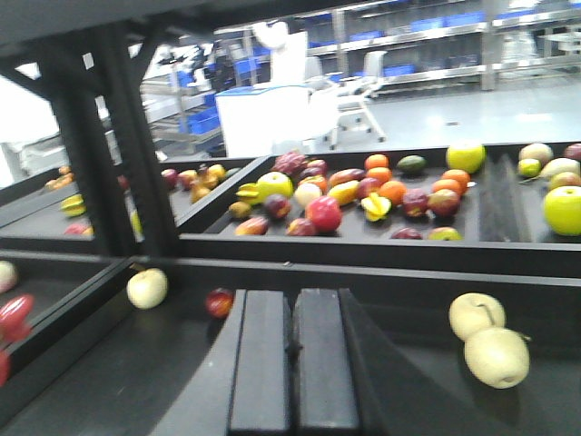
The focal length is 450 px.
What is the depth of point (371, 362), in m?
0.09
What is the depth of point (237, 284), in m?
0.97
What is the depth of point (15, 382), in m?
0.76
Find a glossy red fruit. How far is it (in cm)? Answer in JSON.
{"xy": [221, 299], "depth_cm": 87.9}
